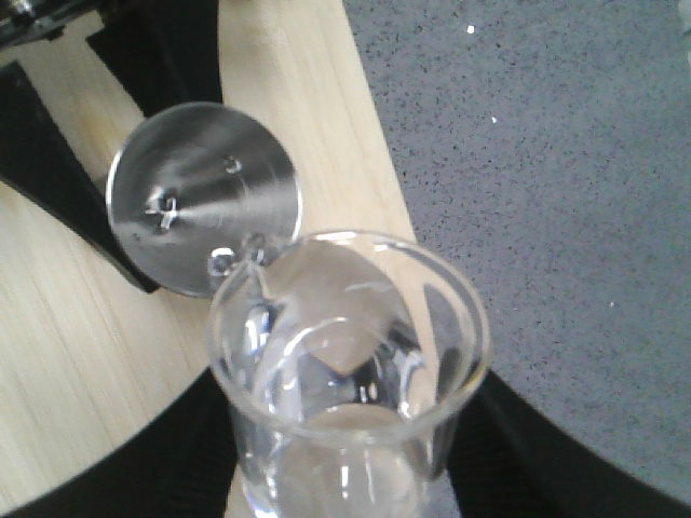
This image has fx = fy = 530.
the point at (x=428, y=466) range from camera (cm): 11
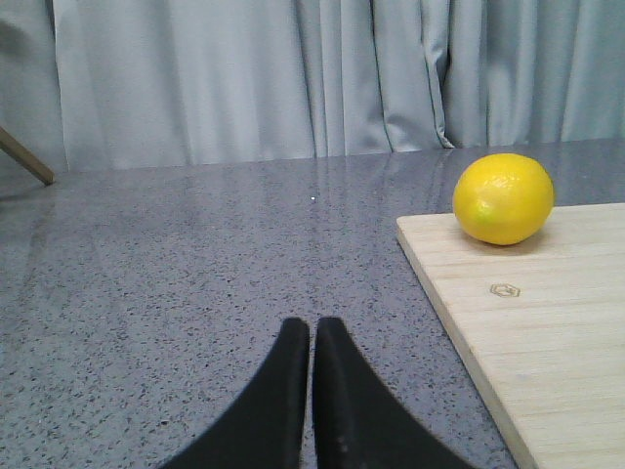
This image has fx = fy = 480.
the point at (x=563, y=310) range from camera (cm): 27
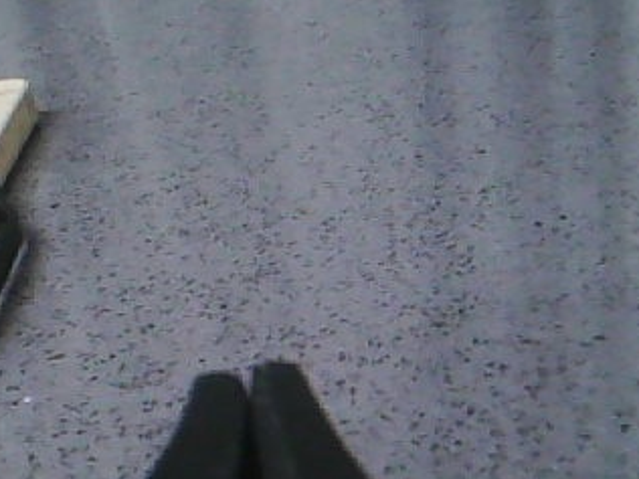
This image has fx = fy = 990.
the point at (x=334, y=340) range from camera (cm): 25
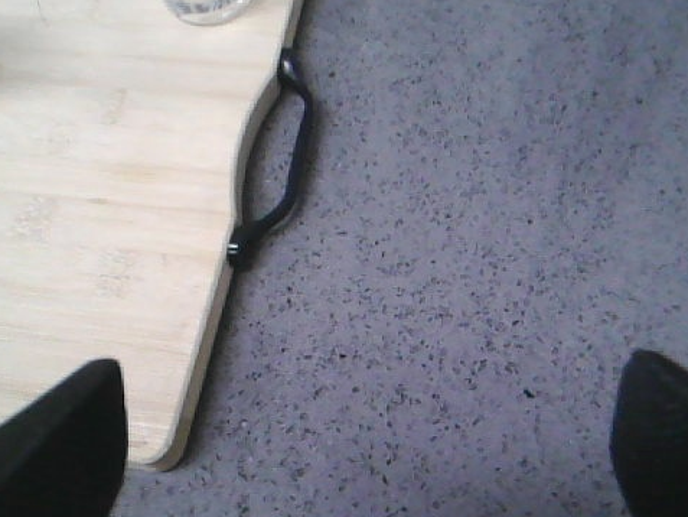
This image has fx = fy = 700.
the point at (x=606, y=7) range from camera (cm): 35
